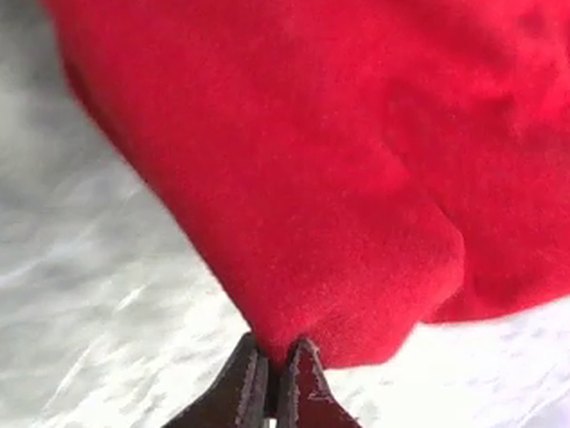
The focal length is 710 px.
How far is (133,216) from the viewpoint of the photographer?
0.224 metres

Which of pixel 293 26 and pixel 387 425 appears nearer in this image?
pixel 293 26

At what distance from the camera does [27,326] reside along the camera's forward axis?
218 millimetres

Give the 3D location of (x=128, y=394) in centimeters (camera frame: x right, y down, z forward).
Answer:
(-5.9, 6.8, 26.4)

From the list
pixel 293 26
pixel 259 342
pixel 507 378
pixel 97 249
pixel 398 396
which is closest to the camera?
pixel 259 342

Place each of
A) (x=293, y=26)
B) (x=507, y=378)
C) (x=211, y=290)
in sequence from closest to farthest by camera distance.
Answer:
(x=293, y=26)
(x=211, y=290)
(x=507, y=378)

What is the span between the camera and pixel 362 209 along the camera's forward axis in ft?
0.619

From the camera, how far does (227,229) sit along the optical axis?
16.5 cm

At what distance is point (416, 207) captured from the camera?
0.207 meters

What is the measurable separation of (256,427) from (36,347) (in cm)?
15.0

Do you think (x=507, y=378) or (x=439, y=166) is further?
(x=507, y=378)

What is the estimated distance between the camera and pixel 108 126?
181mm

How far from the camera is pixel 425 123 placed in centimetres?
24.2

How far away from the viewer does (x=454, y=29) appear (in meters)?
0.241

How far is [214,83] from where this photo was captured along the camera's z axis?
0.181 meters

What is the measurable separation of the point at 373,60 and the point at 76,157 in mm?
97

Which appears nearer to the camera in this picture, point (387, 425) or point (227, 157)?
point (227, 157)

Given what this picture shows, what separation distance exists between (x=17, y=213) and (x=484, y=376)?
0.404m

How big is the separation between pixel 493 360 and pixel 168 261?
1.109 ft

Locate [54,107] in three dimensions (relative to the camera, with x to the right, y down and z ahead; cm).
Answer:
(-6.0, -2.8, 19.0)

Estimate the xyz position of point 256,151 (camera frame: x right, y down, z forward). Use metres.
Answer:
(-0.007, -0.015, 0.180)

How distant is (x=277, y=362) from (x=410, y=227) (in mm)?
84

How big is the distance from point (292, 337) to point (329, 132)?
0.245 feet
